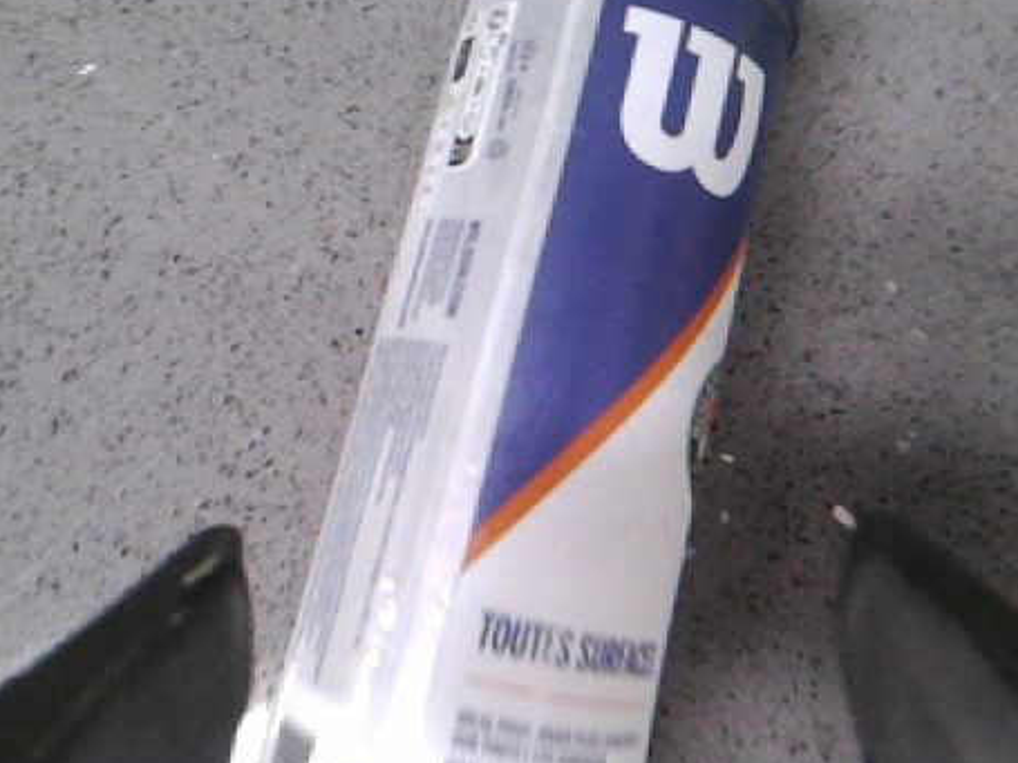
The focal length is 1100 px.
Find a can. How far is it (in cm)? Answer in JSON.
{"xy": [466, 701], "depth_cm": 19.0}
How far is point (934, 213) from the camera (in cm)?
27.9
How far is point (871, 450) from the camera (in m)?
0.266
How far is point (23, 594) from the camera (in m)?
0.270
